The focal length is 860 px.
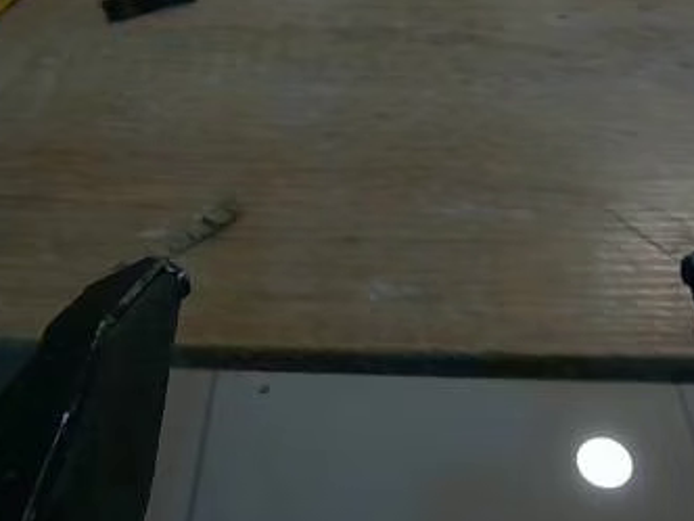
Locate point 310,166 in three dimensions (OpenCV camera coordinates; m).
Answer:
(-0.011, -0.029, 0.260)

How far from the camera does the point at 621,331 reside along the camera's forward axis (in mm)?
211

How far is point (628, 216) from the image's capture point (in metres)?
0.24

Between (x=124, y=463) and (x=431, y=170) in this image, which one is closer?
(x=124, y=463)

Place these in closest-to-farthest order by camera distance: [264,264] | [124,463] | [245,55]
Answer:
[124,463] < [264,264] < [245,55]

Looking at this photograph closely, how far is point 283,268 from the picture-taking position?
9.13 inches

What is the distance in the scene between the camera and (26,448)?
74mm

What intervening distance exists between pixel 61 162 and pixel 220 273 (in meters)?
0.07

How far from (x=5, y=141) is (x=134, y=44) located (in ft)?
0.21

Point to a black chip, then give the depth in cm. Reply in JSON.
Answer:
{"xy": [145, 3], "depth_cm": 33.2}

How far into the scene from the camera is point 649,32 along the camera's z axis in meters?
0.30

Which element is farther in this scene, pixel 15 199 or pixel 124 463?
pixel 15 199

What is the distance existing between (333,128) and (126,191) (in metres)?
0.07

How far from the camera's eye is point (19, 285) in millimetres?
233

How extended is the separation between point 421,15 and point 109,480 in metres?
0.27

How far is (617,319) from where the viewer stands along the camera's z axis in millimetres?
214

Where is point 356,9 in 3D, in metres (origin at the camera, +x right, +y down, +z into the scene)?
(0.004, -0.098, 0.326)

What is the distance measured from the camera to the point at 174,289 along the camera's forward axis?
0.356 feet
